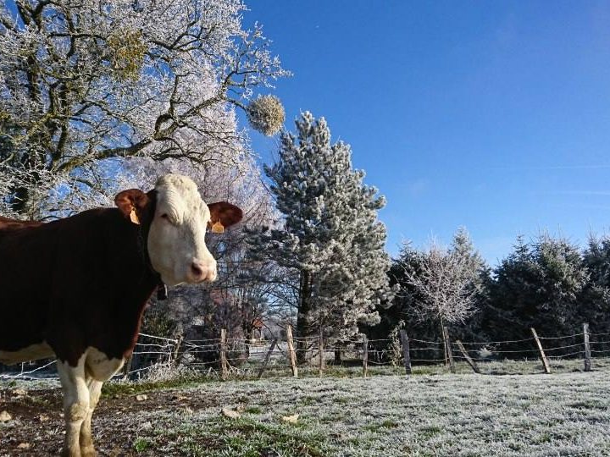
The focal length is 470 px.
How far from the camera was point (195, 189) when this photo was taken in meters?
3.45

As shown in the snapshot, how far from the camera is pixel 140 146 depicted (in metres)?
10.3

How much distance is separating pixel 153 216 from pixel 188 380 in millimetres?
11252

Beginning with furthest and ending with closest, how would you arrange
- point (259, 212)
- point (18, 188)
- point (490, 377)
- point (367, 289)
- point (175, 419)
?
1. point (259, 212)
2. point (367, 289)
3. point (490, 377)
4. point (18, 188)
5. point (175, 419)

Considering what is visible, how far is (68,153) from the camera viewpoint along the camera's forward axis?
9859mm

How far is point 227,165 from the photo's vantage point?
454 inches

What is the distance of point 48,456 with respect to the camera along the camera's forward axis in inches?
166

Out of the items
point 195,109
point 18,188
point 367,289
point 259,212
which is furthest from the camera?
point 259,212

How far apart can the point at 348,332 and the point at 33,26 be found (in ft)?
55.7

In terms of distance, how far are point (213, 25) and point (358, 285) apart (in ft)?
45.9

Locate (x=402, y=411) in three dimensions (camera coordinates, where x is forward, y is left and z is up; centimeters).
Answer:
(634, -130, -246)

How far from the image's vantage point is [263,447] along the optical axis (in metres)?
4.28

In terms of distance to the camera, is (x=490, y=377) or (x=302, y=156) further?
(x=302, y=156)

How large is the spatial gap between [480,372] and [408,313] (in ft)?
25.4

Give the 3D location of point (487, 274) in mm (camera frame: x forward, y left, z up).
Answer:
(26094, -10060, -2546)

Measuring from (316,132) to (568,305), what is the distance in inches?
574

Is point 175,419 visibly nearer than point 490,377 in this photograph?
Yes

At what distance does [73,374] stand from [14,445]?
217 centimetres

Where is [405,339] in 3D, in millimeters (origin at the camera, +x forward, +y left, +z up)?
(16844, -3571, -3964)

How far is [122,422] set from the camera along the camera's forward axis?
19.0ft

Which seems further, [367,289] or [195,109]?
[367,289]

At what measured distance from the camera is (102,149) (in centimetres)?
1041

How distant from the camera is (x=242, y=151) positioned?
11.6m
